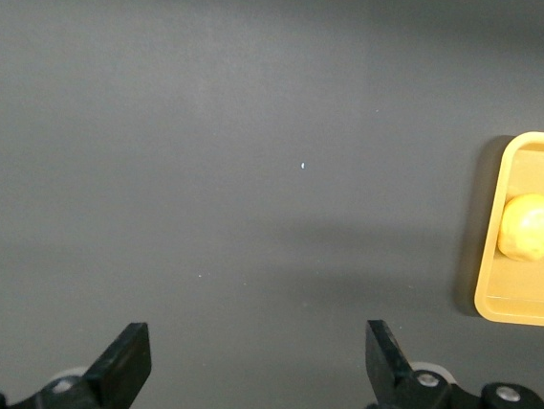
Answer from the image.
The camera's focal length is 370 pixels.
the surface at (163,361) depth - 58.0 centimeters
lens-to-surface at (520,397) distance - 9.3 centimeters
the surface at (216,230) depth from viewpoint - 53.6 centimeters
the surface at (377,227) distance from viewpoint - 52.3 centimeters
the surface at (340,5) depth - 47.2 centimeters
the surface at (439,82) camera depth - 48.3 centimeters
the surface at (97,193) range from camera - 53.4 centimeters
